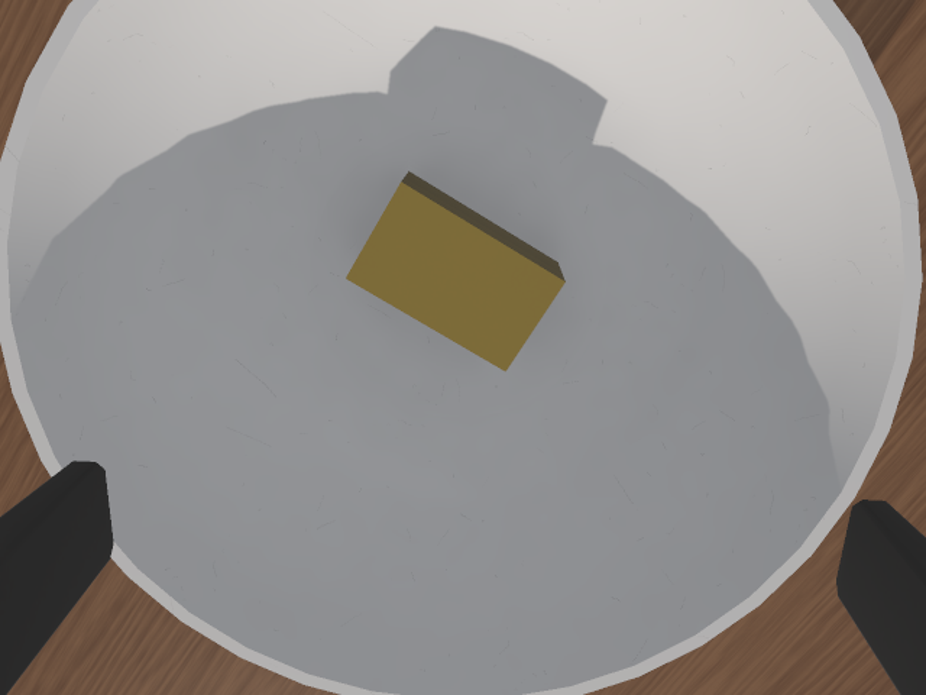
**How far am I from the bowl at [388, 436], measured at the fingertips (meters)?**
about 0.102 m

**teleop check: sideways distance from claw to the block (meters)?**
left 0.005 m

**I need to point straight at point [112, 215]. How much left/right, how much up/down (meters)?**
left 0.075 m, up 0.027 m

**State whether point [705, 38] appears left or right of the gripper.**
right

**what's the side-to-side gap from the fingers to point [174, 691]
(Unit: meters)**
left 0.088 m

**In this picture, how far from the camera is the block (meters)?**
about 0.176 m

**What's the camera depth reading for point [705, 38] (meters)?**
about 0.156 m

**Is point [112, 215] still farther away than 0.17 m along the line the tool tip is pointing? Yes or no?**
no

